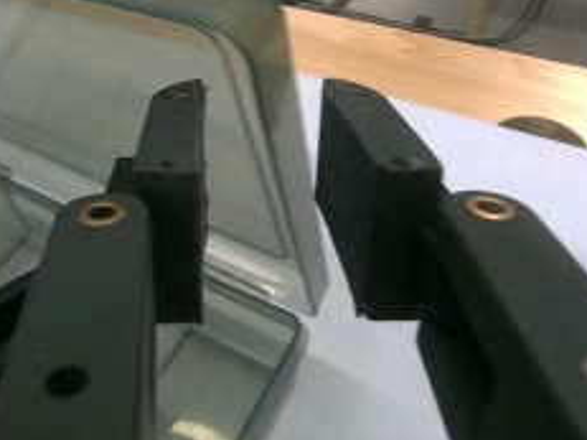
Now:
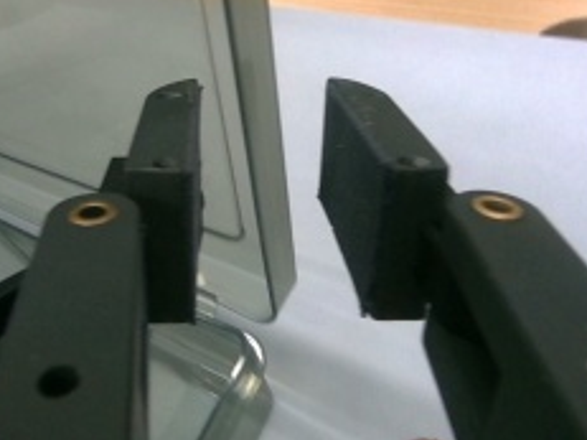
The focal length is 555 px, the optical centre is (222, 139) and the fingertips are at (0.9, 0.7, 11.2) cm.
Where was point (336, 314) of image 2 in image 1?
[333, 313]
